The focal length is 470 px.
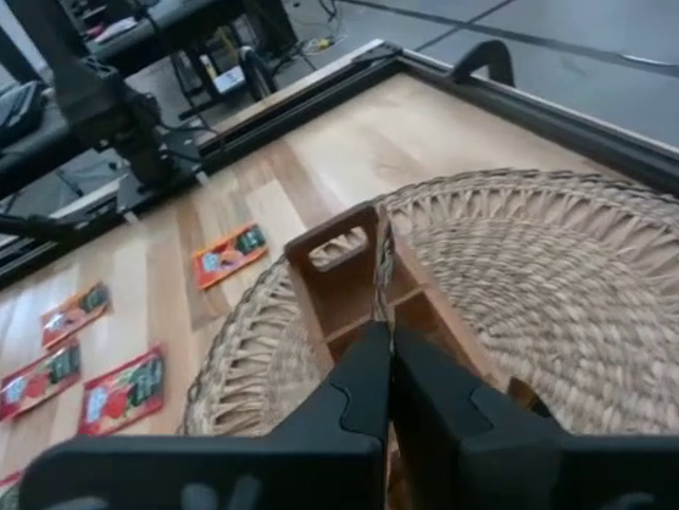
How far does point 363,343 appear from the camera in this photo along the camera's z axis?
92 mm

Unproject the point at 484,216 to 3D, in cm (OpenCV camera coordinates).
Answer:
(11.4, -3.0, 36.7)

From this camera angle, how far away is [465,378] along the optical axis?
76 mm

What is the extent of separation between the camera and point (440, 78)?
21.72 inches

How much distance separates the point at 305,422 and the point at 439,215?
344mm

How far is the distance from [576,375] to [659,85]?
2067 mm

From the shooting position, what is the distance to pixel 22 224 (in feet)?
1.940

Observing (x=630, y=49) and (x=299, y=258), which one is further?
(x=630, y=49)

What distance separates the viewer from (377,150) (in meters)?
0.516

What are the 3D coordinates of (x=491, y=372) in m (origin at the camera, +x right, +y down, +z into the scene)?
(0.070, 0.054, 0.214)

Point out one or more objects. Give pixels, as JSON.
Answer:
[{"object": "sachet", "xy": [381, 270]}]

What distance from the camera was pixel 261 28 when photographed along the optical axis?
3.648 metres

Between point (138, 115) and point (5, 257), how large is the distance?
0.284 meters

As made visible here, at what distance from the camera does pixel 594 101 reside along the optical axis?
6.243 ft

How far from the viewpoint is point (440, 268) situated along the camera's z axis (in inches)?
13.52

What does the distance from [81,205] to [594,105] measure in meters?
1.926

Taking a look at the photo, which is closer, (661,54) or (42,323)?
(42,323)
